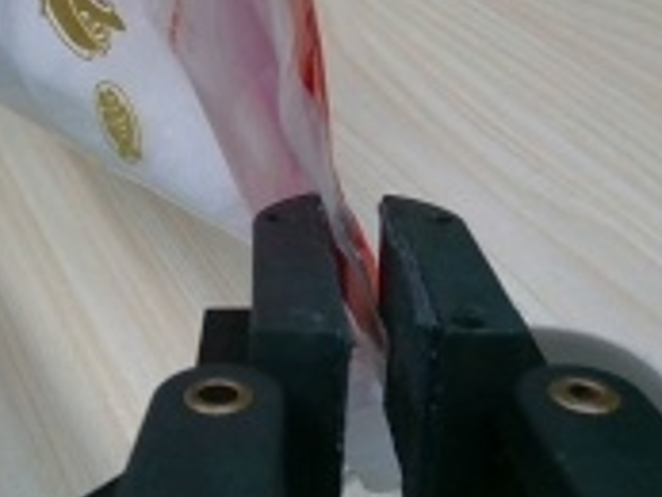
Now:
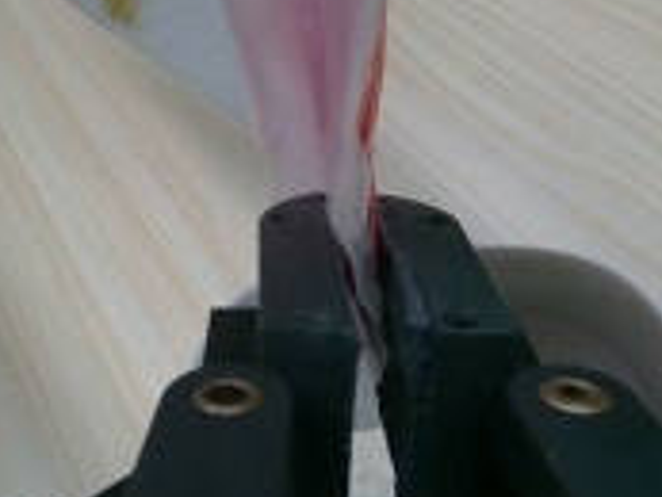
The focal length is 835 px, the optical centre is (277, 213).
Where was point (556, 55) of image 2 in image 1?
[551, 100]
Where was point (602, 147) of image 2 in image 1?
[596, 194]
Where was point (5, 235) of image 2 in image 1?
[4, 264]
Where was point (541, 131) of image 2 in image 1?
[537, 176]
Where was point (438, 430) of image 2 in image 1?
on the gripper
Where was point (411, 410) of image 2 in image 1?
on the gripper
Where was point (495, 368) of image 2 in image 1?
on the gripper
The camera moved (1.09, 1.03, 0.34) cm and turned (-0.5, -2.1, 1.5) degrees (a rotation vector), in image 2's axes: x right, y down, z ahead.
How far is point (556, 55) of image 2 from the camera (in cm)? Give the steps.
Match in image 1: (551, 100)
Lens distortion: small
Corrected for the turn = (551, 100) rotated by (0.5, 2.1, -1.5) degrees = (582, 83)
Shift in y = 83 - 55 = 28 px
Pixels from centre = 83 - 213 = -130 px
Depth = (focal length * move down - pixels from centre * move ahead) / shift = (835 * 1.03 - (-130) * 0.34) / 28 = (860.05 - (-44.2)) / 28 = 904.25 / 28 = 32.3 cm
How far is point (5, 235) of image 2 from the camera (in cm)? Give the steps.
Match in image 1: (4, 264)
Lens distortion: small
Corrected for the turn = (4, 264) rotated by (0.5, 2.1, -1.5) degrees = (39, 263)
Shift in x = 39 - 5 = 34 px
Pixels from centre = 39 - 277 = -238 px
Depth = (focal length * move right - pixels from centre * move ahead) / shift = (835 * 1.09 - (-238) * 0.34) / 34 = (910.15 - (-80.92)) / 34 = 991.07 / 34 = 29.1 cm
